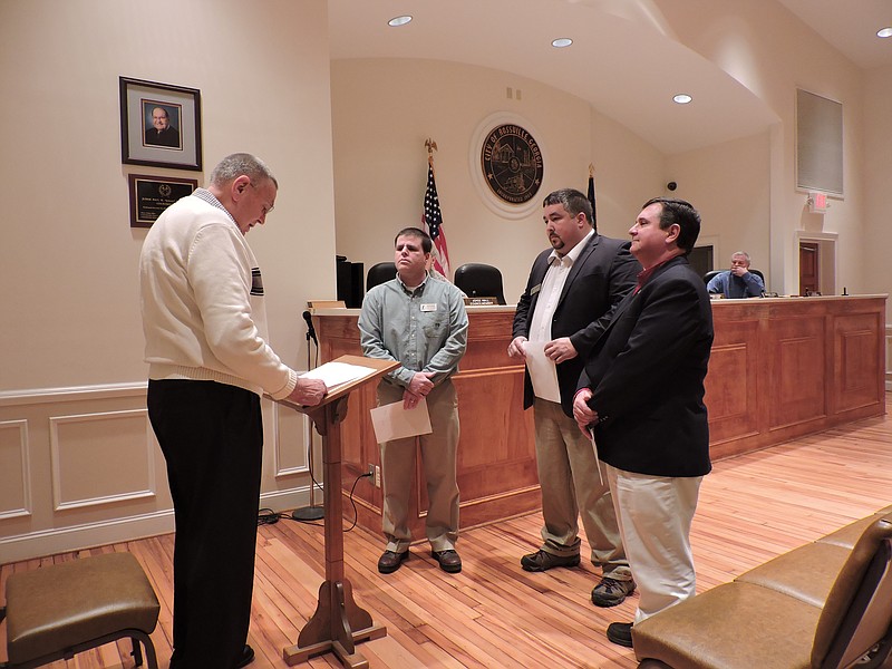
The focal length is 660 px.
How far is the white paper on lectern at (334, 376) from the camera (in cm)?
226.3
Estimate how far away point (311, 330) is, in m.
4.027
